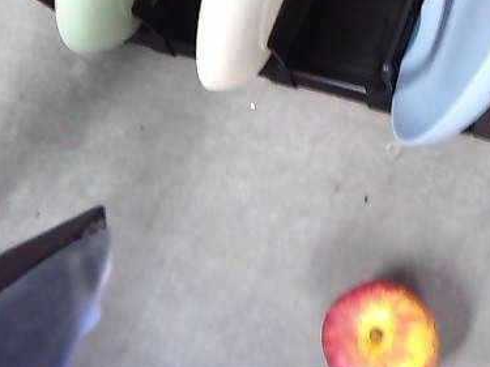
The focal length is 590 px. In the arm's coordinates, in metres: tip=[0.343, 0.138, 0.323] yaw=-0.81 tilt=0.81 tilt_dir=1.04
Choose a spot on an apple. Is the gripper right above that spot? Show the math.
Apple: at (380, 344)
Spot straight below the gripper: (432, 311)
Offset right in the image: about -0.029 m
Offset up in the image: about -0.019 m
Image right, in the arm's axes = (cos(yaw), sin(yaw)) = (cos(-0.81), sin(-0.81)) = (0.689, -0.724)
Image up, in the arm's axes = (-sin(yaw), cos(yaw)) = (0.724, 0.689)
Move = offset right * image right + offset up * image up = -0.029 * (0.689, -0.724) + (-0.019) * (0.724, 0.689) = (-0.034, 0.008) m
Target = tip + move = (0.343, 0.138) + (-0.034, 0.008) = (0.309, 0.146) m
Distance to move = sqrt((-0.034)^2 + 0.008^2) = 0.035 m
Lined up (within 0.02 m)? 0.035 >= 0.02, so no
